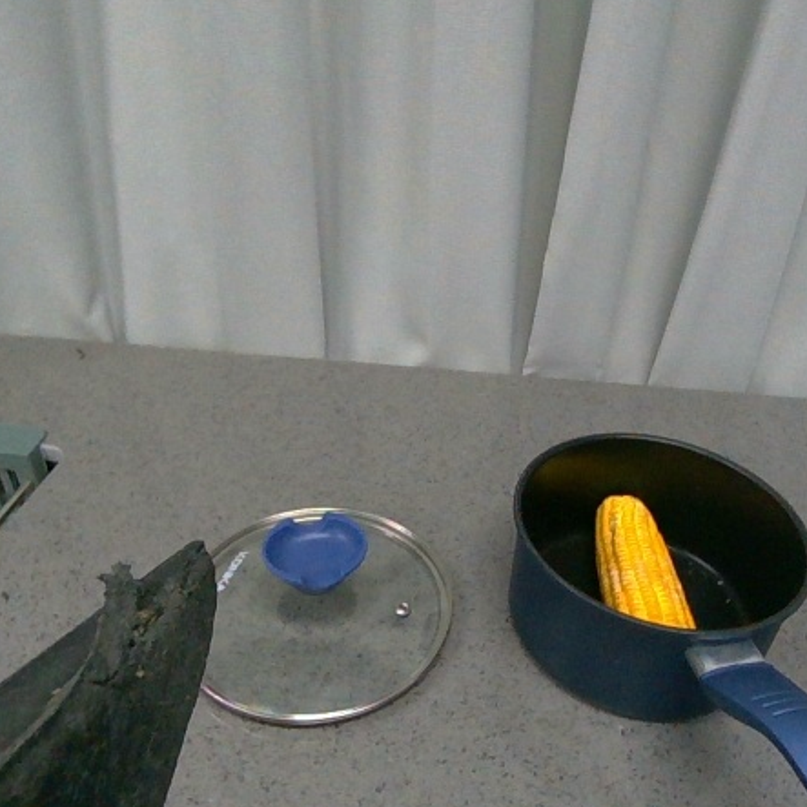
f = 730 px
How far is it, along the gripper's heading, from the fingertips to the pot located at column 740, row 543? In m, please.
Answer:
0.295
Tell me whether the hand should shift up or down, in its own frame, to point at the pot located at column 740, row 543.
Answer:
down
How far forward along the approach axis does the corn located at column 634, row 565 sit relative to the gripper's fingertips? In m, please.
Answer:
0.252
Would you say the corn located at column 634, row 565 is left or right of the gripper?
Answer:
right
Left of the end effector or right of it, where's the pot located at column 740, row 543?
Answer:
right
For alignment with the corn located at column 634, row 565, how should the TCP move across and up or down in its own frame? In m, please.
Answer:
right: 0.101, down: 0.213
